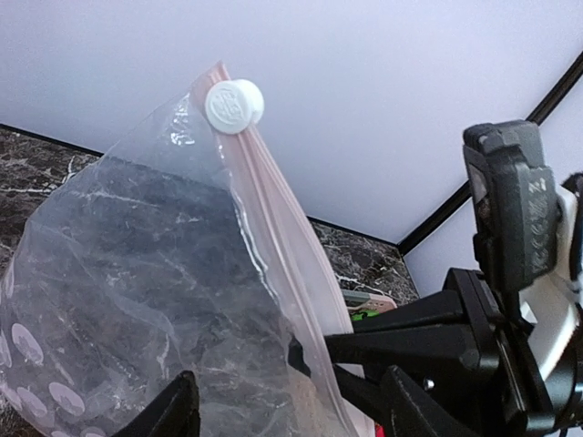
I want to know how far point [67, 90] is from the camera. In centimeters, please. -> 41.2 centimeters from the camera.
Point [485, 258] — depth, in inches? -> About 3.7 inches from the camera.
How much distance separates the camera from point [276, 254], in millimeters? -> Depth: 121 millimeters.
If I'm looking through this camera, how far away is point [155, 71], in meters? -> 0.436 meters or so.
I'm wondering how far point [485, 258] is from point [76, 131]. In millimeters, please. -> The distance is about 611 millimeters.
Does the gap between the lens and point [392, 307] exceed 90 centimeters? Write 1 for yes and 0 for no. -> 0
